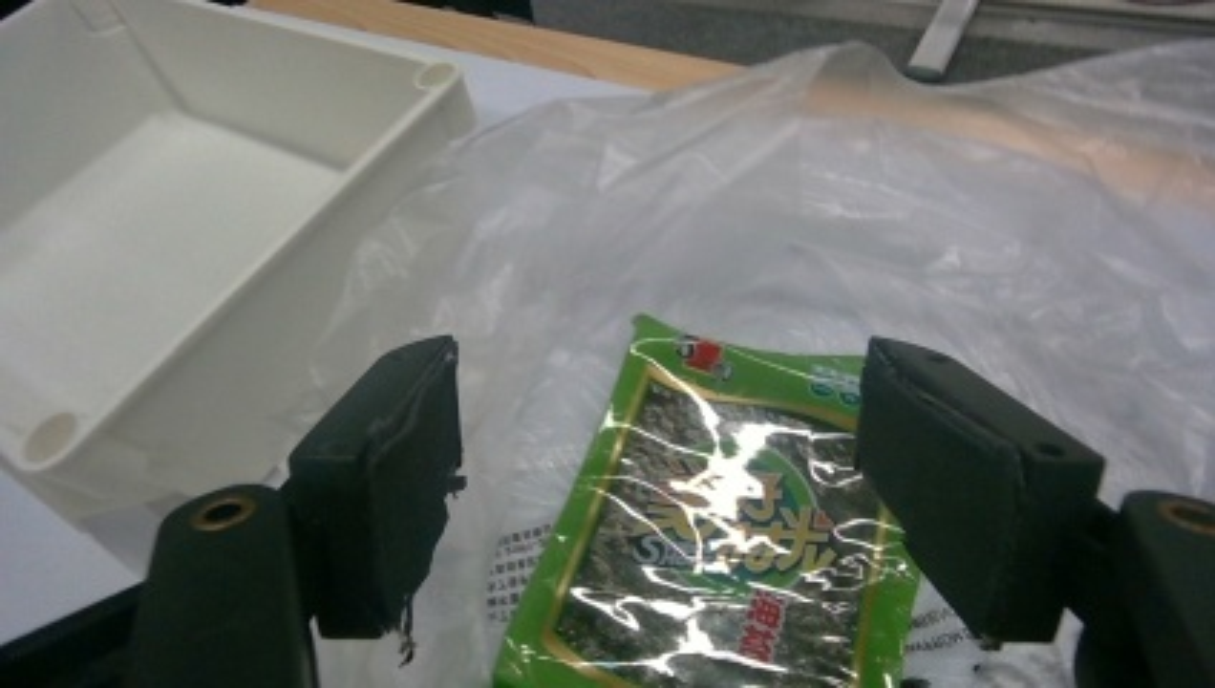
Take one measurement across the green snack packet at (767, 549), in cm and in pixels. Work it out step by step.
Actual span ≈ 10.2 cm
Edge pixels: (569, 501), (914, 586)
Apparent span = √((914 - 569)² + (586 - 501)²) = 355 px
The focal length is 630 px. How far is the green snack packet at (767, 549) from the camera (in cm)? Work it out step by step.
Depth = focal length × actual span / apparent span = 630 × 10.2 / 355 = 18.1 cm
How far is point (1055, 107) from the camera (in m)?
0.195
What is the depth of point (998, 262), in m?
0.212
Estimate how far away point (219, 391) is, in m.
0.206
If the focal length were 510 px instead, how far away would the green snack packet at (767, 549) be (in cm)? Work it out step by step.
Depth = focal length × actual span / apparent span = 510 × 10.2 / 355 = 14.7 cm
